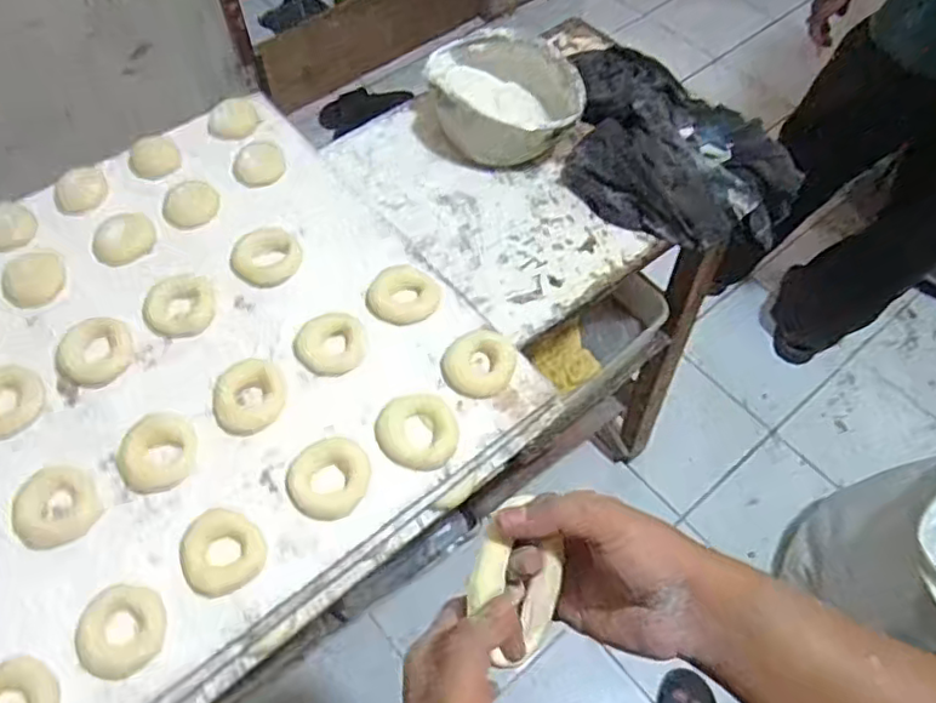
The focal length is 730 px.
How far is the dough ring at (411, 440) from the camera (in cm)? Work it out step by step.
Edges: (374, 432), (459, 432)
Physical span ≈ 7.7 cm
Span in the image = 459 - 374 = 85 px
Depth = focal length × physical span / span in the image = 730 × 7.7 / 85 = 66.1 cm
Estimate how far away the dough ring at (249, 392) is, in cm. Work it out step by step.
Edges: (249, 359), (249, 435)
Physical span ≈ 7.1 cm
Span in the image = 435 - 359 = 76 px
Depth = focal length × physical span / span in the image = 730 × 7.1 / 76 = 68.2 cm
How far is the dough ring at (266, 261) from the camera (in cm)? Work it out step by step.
Edges: (230, 257), (302, 257)
Physical span ≈ 7.7 cm
Span in the image = 302 - 230 = 72 px
Depth = focal length × physical span / span in the image = 730 × 7.7 / 72 = 78.1 cm
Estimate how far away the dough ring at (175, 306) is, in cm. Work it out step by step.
Edges: (143, 306), (216, 306)
Physical span ≈ 7.5 cm
Span in the image = 216 - 143 = 73 px
Depth = focal length × physical span / span in the image = 730 × 7.5 / 73 = 75.0 cm
